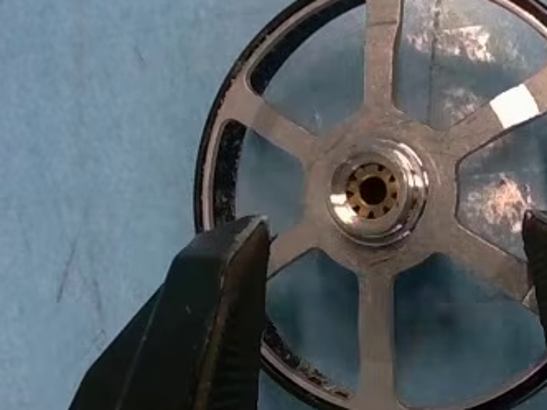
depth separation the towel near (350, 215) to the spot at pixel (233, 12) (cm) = Can't see any towel.
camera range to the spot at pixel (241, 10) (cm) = 15.5
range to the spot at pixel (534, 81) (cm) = 11.6
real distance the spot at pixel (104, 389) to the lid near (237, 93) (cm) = Not in the image.
